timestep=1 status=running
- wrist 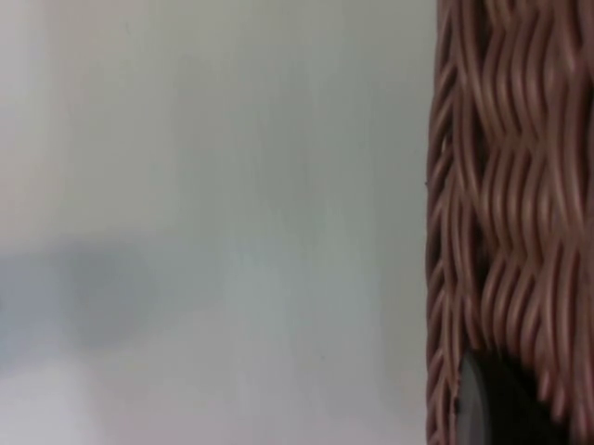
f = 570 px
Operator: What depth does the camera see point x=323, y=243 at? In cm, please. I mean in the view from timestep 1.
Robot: 24.9
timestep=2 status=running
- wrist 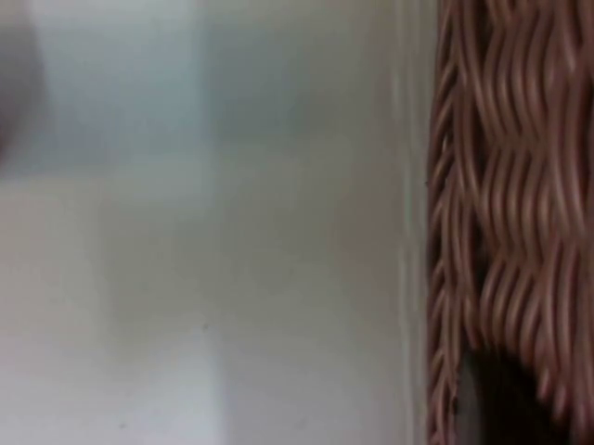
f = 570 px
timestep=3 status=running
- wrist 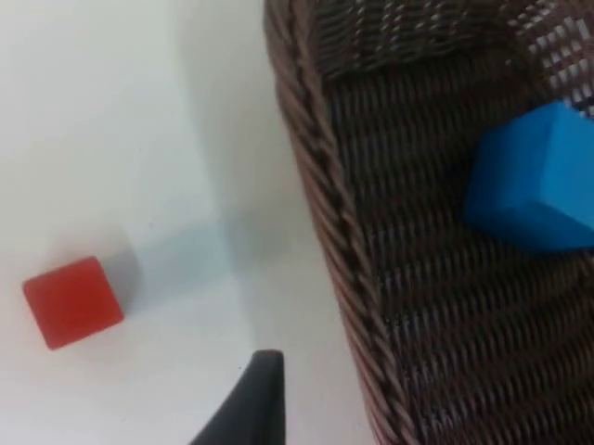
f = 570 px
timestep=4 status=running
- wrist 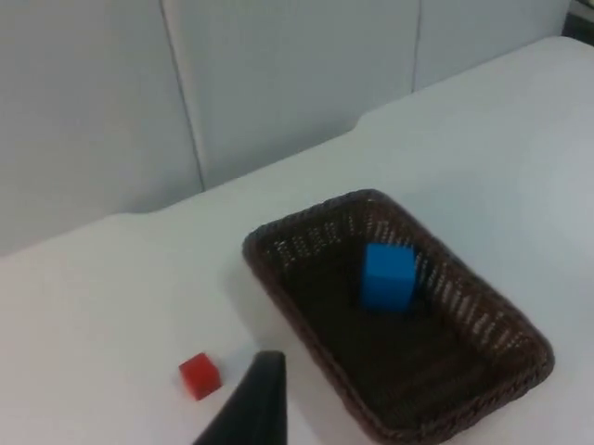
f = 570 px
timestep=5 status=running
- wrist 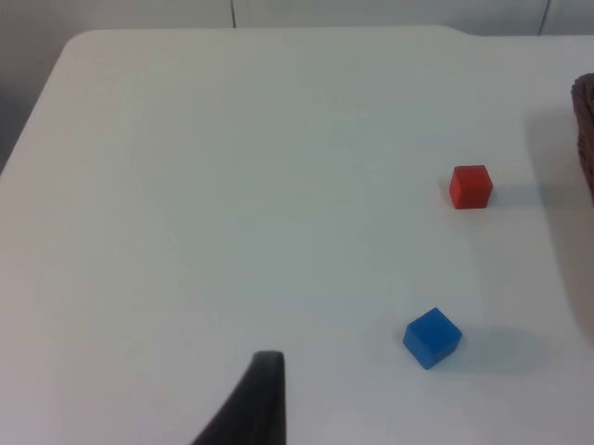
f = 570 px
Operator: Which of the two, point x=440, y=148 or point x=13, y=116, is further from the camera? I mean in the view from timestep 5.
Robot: point x=13, y=116
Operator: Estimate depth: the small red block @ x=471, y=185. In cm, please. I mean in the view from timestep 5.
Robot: 51.8
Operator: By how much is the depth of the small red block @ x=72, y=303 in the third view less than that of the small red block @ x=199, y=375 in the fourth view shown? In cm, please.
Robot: 32.3
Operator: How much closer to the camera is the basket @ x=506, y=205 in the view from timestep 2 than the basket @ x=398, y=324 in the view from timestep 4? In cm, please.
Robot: 51.3
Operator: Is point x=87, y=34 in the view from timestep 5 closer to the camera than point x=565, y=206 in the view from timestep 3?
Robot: no
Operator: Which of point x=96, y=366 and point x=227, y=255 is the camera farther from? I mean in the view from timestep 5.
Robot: point x=227, y=255
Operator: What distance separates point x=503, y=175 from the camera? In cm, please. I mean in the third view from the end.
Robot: 26.9
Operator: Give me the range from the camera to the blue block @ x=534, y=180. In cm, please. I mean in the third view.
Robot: 24.9
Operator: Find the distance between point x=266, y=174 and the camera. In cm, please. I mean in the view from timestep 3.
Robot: 27.9
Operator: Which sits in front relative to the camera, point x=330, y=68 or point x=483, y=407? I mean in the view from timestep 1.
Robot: point x=483, y=407
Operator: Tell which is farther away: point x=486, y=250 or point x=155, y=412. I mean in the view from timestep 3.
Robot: point x=486, y=250
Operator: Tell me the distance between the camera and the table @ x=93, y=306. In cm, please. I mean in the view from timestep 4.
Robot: 65.2
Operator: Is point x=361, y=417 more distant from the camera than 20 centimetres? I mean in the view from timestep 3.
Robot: yes
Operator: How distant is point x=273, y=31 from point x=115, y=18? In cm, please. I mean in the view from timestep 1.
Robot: 6.1
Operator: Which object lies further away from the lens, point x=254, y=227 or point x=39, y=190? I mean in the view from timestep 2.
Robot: point x=254, y=227
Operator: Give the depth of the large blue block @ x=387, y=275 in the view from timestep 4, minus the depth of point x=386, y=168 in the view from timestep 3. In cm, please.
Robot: 29.4
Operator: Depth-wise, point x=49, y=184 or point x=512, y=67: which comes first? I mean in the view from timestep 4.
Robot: point x=49, y=184
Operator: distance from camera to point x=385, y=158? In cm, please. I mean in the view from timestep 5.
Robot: 58.5
